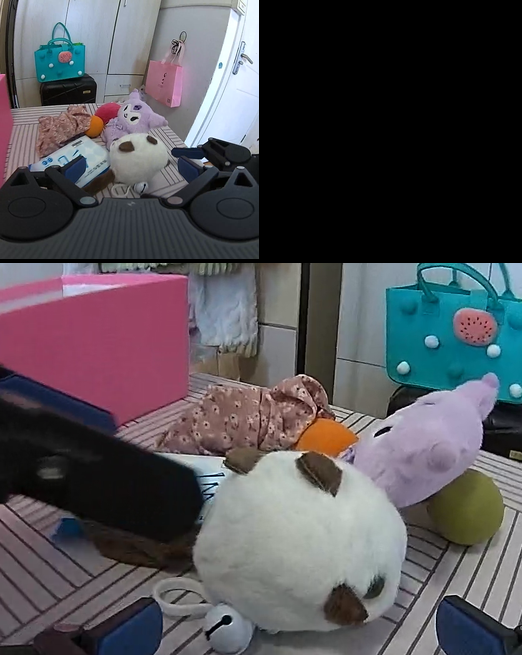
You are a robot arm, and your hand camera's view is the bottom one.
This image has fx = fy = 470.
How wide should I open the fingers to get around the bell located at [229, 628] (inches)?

It measures about 0.8 in.

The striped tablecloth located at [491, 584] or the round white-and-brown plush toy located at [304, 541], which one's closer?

the round white-and-brown plush toy

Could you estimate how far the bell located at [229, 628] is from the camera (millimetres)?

Approximately 167 mm.

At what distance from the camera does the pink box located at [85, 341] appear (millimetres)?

Around 293 mm.

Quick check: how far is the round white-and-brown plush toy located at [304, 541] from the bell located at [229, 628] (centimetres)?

~4.7 cm

